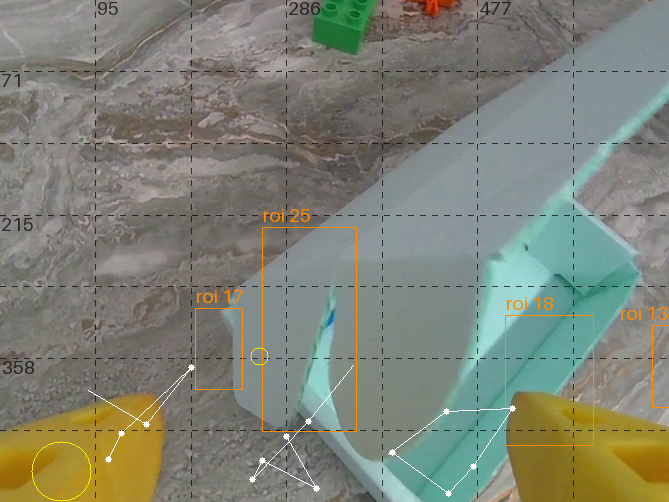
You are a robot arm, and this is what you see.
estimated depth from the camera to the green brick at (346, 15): 30 cm.
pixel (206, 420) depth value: 20 cm.
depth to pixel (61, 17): 30 cm.
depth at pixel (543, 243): 25 cm.
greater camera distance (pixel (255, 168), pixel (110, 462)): Pixel (255, 168).
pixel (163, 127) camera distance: 27 cm.
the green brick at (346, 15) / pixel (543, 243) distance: 18 cm.
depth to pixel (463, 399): 22 cm.
